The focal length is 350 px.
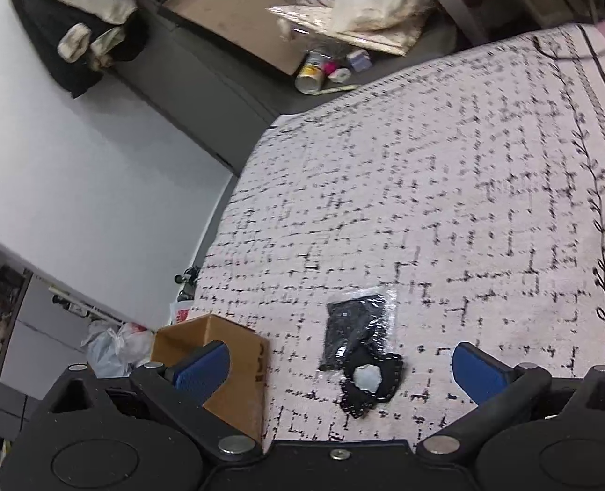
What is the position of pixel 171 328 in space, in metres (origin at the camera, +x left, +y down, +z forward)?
(0.184, 0.113, 0.453)

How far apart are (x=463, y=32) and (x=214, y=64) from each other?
1.927 feet

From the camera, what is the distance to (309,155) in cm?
59.6

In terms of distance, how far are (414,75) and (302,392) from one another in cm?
49.4

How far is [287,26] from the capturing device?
773 mm

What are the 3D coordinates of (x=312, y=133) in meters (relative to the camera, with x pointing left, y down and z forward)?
(-0.015, -0.207, 0.626)

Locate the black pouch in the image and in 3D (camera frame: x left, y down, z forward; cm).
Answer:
[370, 379], at (-5.8, 11.8, 28.8)

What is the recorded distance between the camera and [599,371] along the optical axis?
0.208 feet

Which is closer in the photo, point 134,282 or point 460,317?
point 460,317

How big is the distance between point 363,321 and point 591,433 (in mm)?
301

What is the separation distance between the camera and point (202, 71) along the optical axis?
4.188ft

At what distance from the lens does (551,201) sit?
258 mm

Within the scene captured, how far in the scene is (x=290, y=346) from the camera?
405 mm

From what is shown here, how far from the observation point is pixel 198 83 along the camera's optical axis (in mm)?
1347

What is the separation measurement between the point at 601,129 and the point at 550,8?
0.56m

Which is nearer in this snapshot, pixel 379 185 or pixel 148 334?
pixel 379 185

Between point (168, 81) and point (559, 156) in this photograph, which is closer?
point (559, 156)

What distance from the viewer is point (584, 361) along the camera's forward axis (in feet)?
0.60
